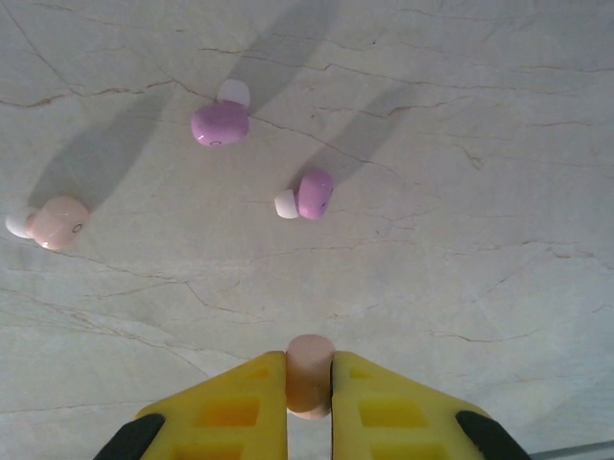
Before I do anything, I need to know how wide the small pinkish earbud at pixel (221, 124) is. 19 mm
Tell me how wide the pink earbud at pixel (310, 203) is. 16 mm
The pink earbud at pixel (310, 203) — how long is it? 26 mm
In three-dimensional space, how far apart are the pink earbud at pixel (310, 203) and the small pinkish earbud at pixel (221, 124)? 48 mm
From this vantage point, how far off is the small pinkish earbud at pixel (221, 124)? 139 mm
